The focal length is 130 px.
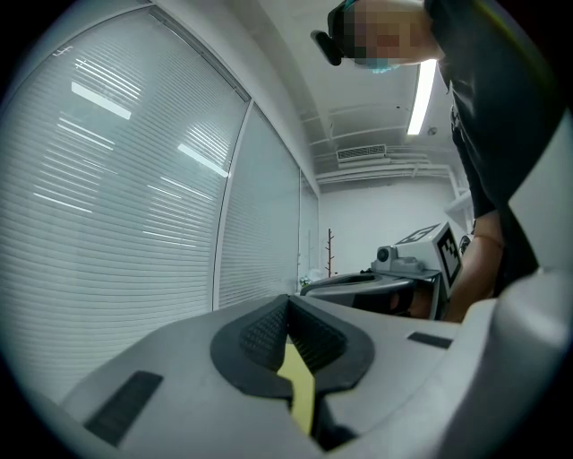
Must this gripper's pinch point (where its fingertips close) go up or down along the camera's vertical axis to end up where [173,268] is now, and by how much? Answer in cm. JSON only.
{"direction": "down", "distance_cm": 10.8}

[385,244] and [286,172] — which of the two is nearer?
[286,172]

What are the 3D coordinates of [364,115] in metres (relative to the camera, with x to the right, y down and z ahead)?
(1.352, -1.958, 1.712)

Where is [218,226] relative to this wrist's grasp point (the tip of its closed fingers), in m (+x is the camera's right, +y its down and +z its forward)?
(-0.354, -0.066, 0.541)

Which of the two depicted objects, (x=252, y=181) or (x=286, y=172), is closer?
(x=252, y=181)

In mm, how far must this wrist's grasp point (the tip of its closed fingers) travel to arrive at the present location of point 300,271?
1635

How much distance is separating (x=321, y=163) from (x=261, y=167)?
225.6 cm

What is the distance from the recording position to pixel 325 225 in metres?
2.82

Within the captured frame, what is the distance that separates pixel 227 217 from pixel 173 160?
15.38 inches

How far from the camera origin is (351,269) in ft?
8.09

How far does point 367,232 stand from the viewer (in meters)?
2.46

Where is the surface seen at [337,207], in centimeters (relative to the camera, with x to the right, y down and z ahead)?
(112.1, -46.3, 279.4)

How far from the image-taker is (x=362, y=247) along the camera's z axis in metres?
2.45

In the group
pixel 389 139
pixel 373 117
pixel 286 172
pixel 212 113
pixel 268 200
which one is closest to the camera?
pixel 212 113

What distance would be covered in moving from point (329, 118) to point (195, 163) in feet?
7.86

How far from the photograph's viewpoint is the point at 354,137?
87.74 inches

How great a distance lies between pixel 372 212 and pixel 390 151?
130.4cm

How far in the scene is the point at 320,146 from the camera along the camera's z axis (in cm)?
257.2

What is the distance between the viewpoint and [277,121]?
4.161ft

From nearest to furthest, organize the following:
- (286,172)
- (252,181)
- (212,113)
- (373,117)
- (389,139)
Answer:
(212,113) < (252,181) < (286,172) < (373,117) < (389,139)

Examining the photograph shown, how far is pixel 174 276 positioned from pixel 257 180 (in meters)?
0.81

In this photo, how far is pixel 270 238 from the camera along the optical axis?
1.10 metres

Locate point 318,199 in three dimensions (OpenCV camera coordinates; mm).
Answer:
(681, -625, 2784)

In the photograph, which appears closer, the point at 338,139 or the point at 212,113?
the point at 212,113

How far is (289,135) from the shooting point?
1.53 meters

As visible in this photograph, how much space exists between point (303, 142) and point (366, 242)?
2.19m

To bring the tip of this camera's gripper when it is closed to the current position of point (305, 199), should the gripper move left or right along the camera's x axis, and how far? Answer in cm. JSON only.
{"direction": "right", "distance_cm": 28.8}
